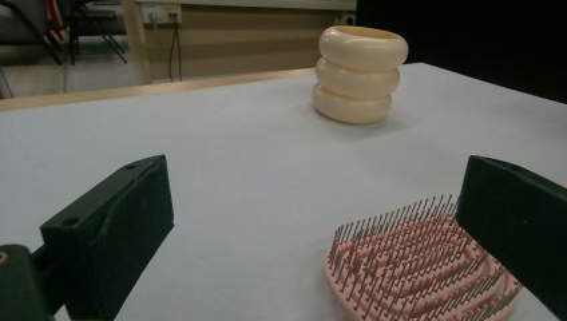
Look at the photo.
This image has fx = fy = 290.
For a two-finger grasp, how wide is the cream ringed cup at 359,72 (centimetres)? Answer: The cream ringed cup at 359,72: about 9.8 cm.
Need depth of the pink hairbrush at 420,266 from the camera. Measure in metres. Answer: Close to 0.167 m.
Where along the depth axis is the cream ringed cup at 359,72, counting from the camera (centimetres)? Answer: It's 32.2 cm away.
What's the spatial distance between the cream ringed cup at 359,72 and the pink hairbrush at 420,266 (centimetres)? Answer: My estimate is 22.2 cm.
